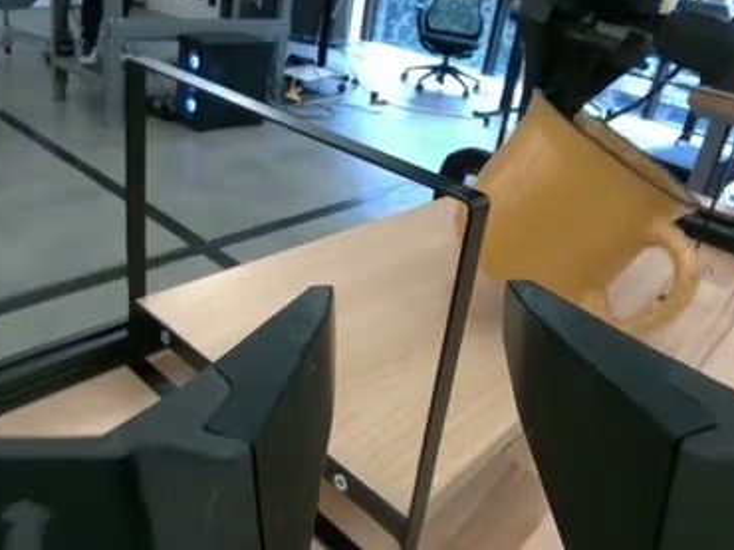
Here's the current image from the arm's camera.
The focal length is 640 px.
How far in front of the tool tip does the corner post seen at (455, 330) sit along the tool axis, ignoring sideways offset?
0.094 meters.
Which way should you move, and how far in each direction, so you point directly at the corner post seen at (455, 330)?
0.023 meters to the right and 0.061 meters down.
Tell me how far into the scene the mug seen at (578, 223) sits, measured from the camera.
0.361 meters.
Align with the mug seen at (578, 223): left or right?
Right.
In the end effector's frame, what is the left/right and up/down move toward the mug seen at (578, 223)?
0.113 meters to the right and 0.081 meters down.
